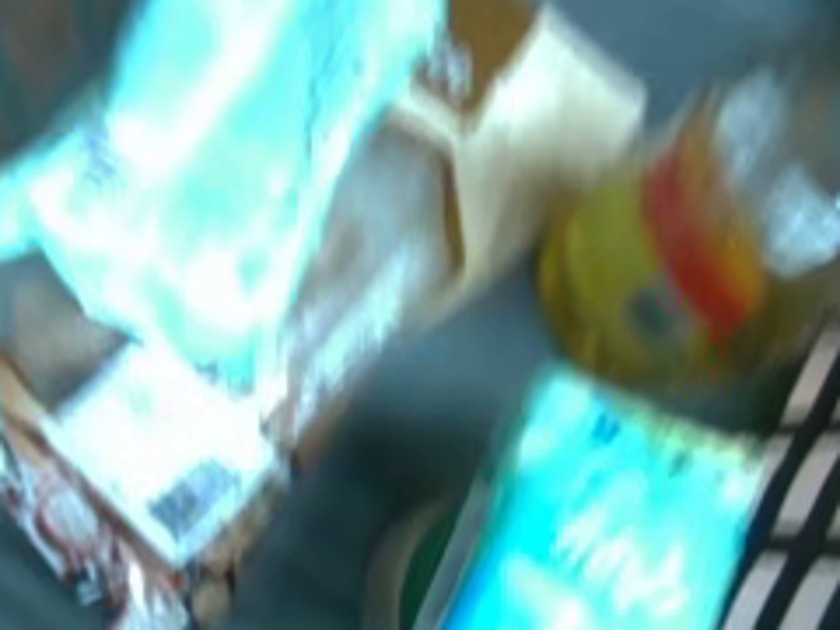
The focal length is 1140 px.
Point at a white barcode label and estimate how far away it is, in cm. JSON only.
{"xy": [162, 439], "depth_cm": 28.6}
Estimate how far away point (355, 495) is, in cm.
32.8
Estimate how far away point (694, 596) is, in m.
0.22
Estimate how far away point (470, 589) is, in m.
0.22
